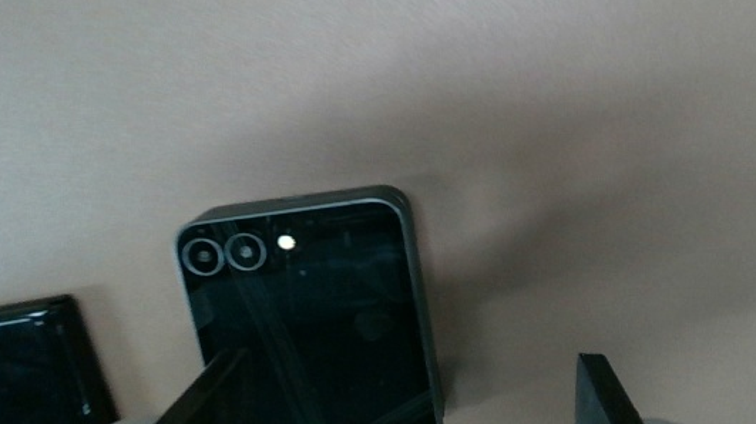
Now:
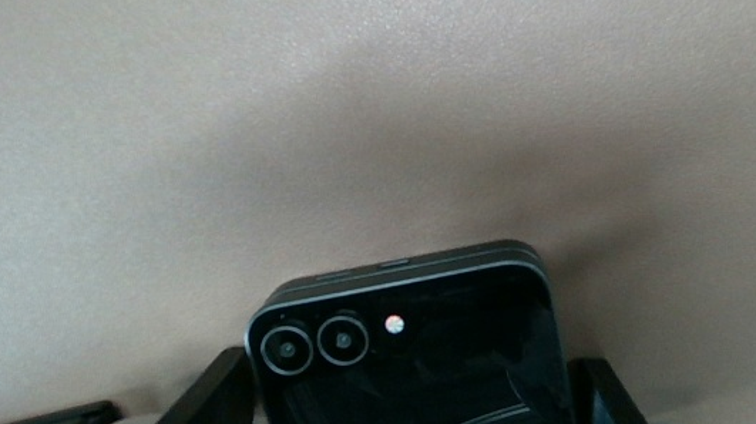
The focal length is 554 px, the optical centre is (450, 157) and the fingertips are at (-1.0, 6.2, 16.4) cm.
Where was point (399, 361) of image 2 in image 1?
[288, 270]
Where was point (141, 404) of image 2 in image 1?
[95, 297]
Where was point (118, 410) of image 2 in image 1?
[75, 301]
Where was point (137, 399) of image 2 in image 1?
[92, 293]
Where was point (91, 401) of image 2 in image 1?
[55, 294]
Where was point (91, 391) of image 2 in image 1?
[55, 286]
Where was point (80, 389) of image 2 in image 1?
[46, 284]
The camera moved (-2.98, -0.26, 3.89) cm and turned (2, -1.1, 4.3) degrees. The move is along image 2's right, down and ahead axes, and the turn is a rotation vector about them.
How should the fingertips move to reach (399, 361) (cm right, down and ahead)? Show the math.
In image 1: (288, 270)
Lens distortion: small
With the camera's turn undone = (288, 270) rotated by (-2, 1.1, -4.3) degrees = (308, 301)
Shift in x = 308 - 399 = -91 px
Pixels from centre = 308 - 450 = -142 px
Depth = (focal length * move right - pixels from centre * move ahead) / shift = (554 * (-2.98) - (-142) * 3.89) / (-91) = (-1650.92 - (-552.38)) / (-91) = -1098.54 / (-91) = 12.1 cm
Right of the camera = (x - centre x) * depth / focal length = (399 - 450) * 12.1 / 554 = -1.1 cm
Down from the camera = (y - centre y) * depth / focal length = (361 - 157) * 12.1 / 554 = 4.5 cm
From the fingertips = (right, down, depth) - fingertips = (-1.1, 4.5, 12.1) - (-1.0, 6.2, 16.4) = (-0.1, -1.7, -4.3) cm
Between the fingers? no
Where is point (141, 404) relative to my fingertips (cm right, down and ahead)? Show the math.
In image 1: (95, 297)
Lens distortion: small
With the camera's turn undone = (95, 297) rotated by (-2, 1.1, -4.3) degrees = (118, 342)
Shift in y = 342 - 404 = -62 px
Pixels from centre = 342 - 157 = 185 px
Depth = (focal length * move down - pixels from centre * move ahead) / shift = (554 * (-0.26) - 185 * 3.89) / (-62) = (-144.04 - 719.65) / (-62) = -863.69 / (-62) = 13.9 cm
Right of the camera = (x - centre x) * depth / focal length = (141 - 450) * 13.9 / 554 = -7.8 cm
Down from the camera = (y - centre y) * depth / focal length = (404 - 157) * 13.9 / 554 = 6.2 cm
From the fingertips = (right, down, depth) - fingertips = (-7.8, 6.2, 13.9) - (-1.0, 6.2, 16.4) = (-6.8, 0.0, -2.5) cm
Between the fingers? no
